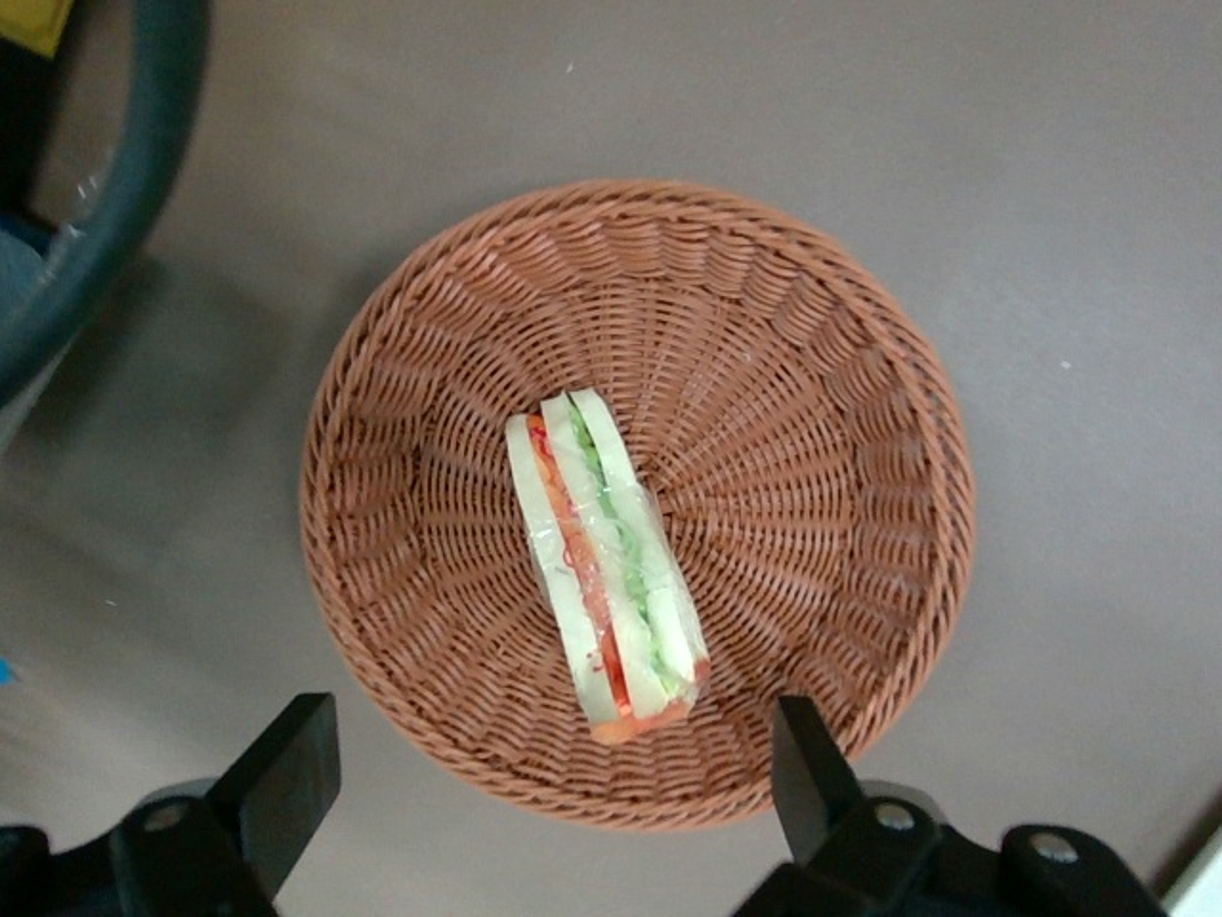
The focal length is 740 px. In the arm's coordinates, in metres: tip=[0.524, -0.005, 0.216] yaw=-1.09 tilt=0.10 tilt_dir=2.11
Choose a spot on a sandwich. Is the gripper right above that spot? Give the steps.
Sandwich: pixel (606, 562)
Going straight down, the gripper lands at: (615, 551)
Gap right in the image ≈ -0.003 m
Gap up in the image ≈ -0.004 m
Image right, in the arm's axes = (cos(yaw), sin(yaw)) = (cos(-1.09), sin(-1.09)) = (0.462, -0.887)
Image up, in the arm's axes = (-sin(yaw), cos(yaw)) = (0.887, 0.462)
Move = gap right * image right + gap up * image up = -0.003 * (0.462, -0.887) + (-0.004) * (0.887, 0.462) = (-0.005, 0.001) m
Target = tip + move = (0.524, -0.005) + (-0.005, 0.001) = (0.519, -0.004) m
Length of the move = sqrt((-0.005)^2 + 0.001^2) = 0.005 m
Lined up (within 0.02 m)? 0.005 < 0.02, so yes
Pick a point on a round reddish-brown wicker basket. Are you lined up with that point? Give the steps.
Round reddish-brown wicker basket: pixel (821, 383)
Going straight down, the gripper lands at: (615, 551)
Gap right in the image ≈ 0.090 m
Gap up in the image ≈ 0.057 m
Image right, in the arm's axes = (cos(yaw), sin(yaw)) = (cos(-1.09), sin(-1.09)) = (0.462, -0.887)
Image up, in the arm's axes = (-sin(yaw), cos(yaw)) = (0.887, 0.462)
Move = gap right * image right + gap up * image up = 0.090 * (0.462, -0.887) + 0.057 * (0.887, 0.462) = (0.092, -0.053) m
Target = tip + move = (0.524, -0.005) + (0.092, -0.053) = (0.616, -0.058) m
Length of the move = sqrt(0.092^2 + (-0.053)^2) = 0.106 m
Lined up (within 0.02 m)? 0.106 >= 0.02, so no
